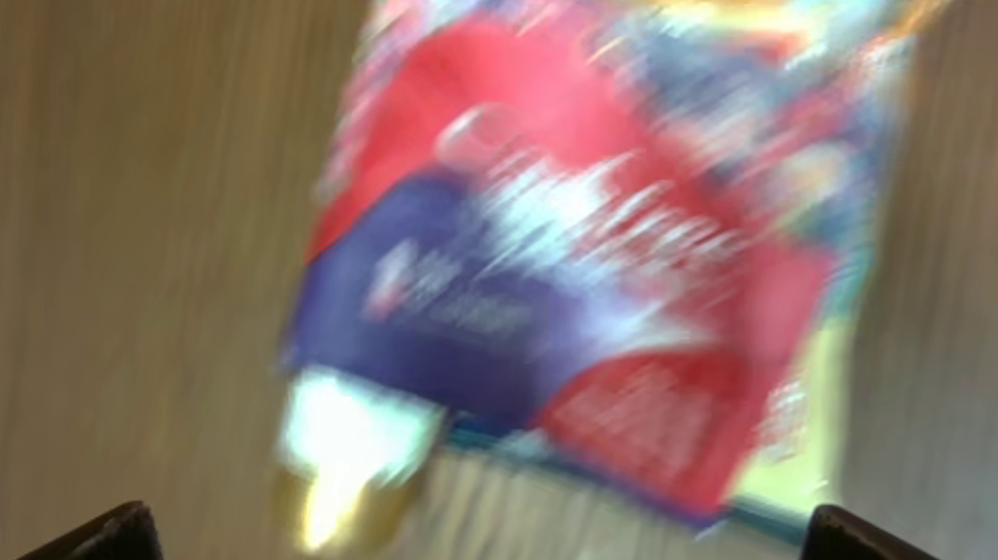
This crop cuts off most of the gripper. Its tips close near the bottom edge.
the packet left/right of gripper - right
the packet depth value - 173 mm
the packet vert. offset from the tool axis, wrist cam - up: 14 mm
